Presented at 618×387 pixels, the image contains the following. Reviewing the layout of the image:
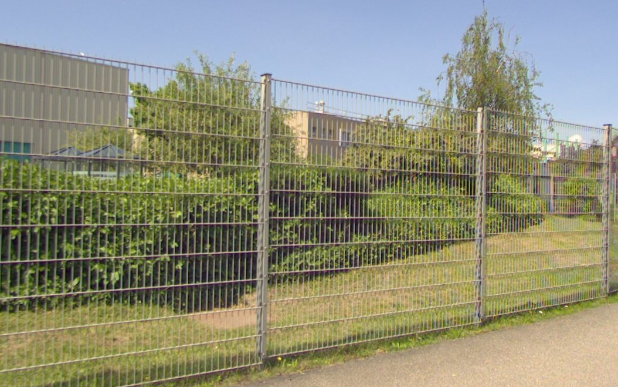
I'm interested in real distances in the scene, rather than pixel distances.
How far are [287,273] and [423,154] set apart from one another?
557 centimetres

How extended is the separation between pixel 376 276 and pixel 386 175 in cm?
548

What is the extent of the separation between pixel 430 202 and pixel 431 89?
48.7ft

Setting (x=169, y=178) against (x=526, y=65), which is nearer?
(x=169, y=178)

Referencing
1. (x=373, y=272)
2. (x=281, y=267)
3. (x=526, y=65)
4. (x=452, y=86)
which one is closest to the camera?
(x=281, y=267)

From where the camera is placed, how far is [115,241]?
5.96m

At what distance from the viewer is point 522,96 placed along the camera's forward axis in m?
22.2

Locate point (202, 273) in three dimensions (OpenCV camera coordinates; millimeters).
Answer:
(-1211, 880, 6611)

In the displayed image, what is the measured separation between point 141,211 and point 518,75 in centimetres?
2064

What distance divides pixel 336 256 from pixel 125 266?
9.15 ft

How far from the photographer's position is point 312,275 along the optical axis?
736 cm

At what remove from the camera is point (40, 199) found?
5.49 m

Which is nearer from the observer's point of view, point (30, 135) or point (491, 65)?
point (491, 65)

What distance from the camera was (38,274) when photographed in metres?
5.53

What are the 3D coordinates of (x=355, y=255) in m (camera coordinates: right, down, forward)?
(0.63, 0.82, 7.93)

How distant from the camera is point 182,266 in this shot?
630 cm

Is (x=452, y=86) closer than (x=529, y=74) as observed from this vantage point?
Yes

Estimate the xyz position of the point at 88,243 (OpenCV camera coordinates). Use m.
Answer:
(-2.15, 0.47, 5.68)

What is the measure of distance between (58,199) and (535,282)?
5.95m

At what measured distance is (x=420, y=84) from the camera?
25.2m

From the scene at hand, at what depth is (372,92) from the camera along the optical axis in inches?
195

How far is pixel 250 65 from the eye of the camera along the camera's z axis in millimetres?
13801

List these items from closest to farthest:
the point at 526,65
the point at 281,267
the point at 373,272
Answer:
the point at 281,267, the point at 373,272, the point at 526,65
